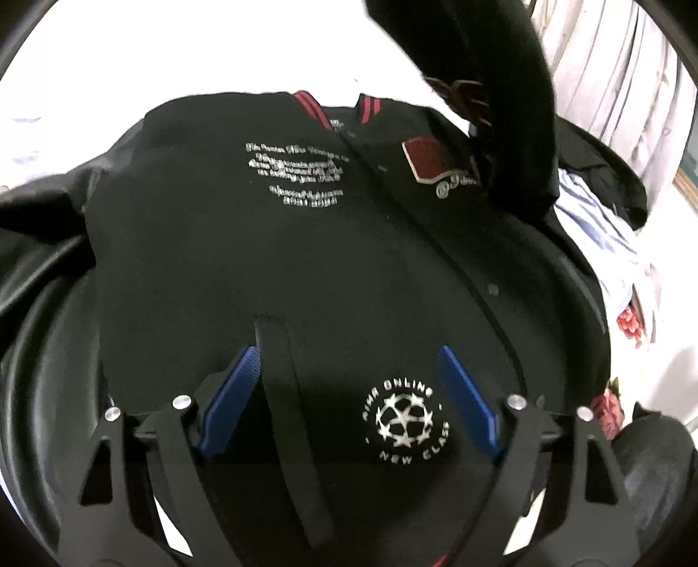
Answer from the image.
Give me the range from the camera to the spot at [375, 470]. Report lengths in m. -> ~0.124 meters.
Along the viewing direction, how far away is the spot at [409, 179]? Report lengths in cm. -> ~32.5 centimeters.
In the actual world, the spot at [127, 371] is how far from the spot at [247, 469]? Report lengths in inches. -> ~3.0 inches.
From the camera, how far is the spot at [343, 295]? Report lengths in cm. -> ~19.4 centimeters.
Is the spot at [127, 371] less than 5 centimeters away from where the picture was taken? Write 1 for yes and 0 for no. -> 0
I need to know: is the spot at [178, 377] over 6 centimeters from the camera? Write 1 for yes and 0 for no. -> 1
